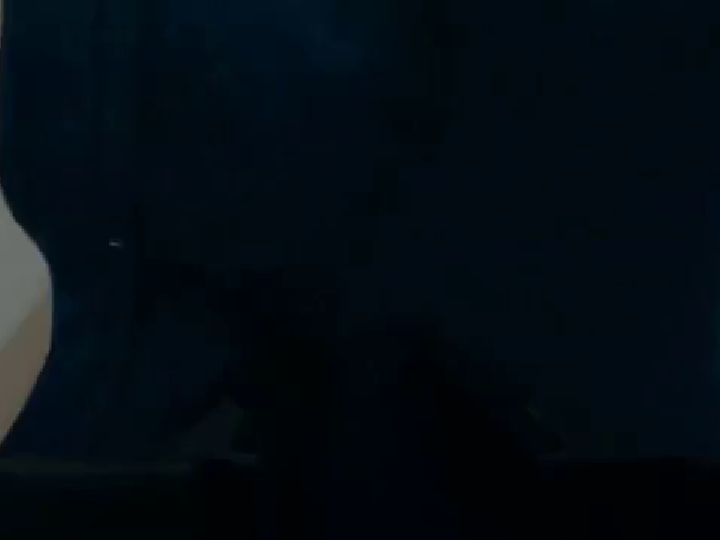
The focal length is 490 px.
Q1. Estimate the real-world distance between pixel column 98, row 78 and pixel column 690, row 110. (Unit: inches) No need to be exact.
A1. Around 7 inches, point to point.

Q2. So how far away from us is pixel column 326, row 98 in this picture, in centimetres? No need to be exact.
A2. 14 centimetres.

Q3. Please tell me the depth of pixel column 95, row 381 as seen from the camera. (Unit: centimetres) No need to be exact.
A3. It's 12 centimetres away.

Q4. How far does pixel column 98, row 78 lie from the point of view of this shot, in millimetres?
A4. The camera is 132 millimetres from pixel column 98, row 78.

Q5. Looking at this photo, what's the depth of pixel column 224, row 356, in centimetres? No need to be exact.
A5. Roughly 13 centimetres.

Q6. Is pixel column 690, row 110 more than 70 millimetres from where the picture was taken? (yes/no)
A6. Yes.

